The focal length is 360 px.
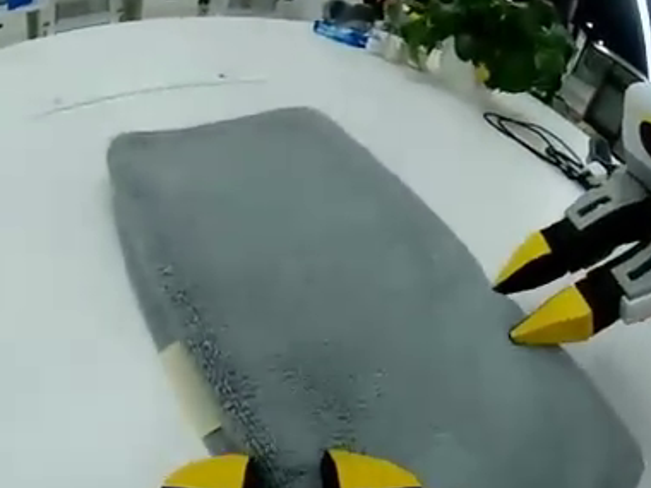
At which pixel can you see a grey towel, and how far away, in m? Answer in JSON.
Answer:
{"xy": [334, 302], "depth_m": 0.161}

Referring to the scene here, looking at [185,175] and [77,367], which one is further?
[185,175]

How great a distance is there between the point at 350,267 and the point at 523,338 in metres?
0.104

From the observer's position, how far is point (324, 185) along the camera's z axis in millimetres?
228

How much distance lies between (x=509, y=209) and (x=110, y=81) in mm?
472

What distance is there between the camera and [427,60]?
785 millimetres

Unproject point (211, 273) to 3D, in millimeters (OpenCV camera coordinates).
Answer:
(-50, 12, 155)

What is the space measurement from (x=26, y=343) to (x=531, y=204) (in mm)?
458

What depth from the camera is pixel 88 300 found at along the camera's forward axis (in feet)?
0.476

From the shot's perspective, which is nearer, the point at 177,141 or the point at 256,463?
the point at 256,463

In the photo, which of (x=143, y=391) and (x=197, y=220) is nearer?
(x=143, y=391)

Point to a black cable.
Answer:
(531, 139)

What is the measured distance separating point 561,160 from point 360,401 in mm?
647

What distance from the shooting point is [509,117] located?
72.7 cm

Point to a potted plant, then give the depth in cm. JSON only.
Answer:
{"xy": [489, 36], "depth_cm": 56.4}

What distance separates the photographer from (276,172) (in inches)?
8.86

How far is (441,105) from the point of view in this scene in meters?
0.572

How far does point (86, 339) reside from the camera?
0.130 metres

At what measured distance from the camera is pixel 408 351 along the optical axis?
0.497 feet

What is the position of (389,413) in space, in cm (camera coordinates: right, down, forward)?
(2.5, 6.4, 12.7)
